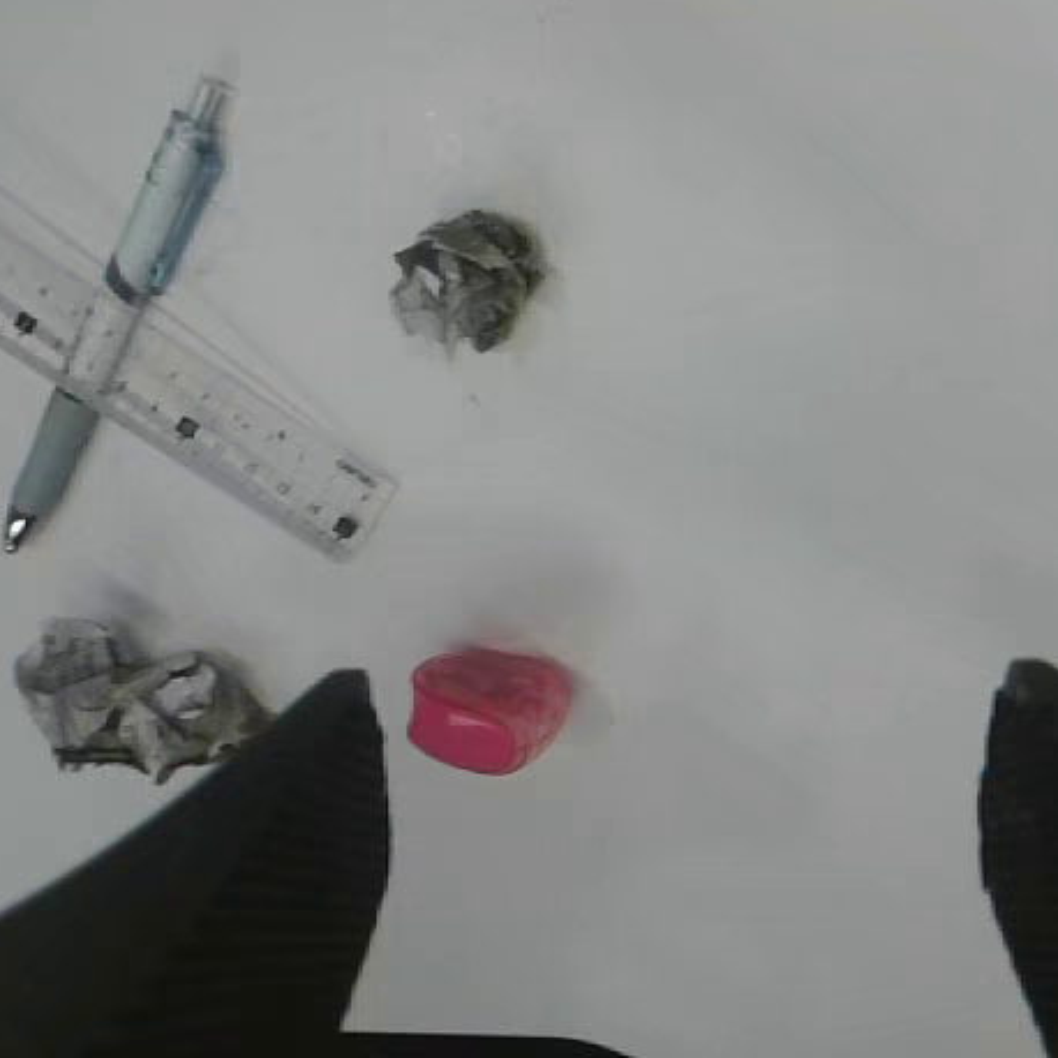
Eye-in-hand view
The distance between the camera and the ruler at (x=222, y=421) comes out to 0.315 metres.
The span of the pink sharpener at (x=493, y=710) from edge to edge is 0.042 metres.
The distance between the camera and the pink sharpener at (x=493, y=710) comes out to 0.287 metres.
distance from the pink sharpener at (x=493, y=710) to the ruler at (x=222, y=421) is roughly 0.112 metres
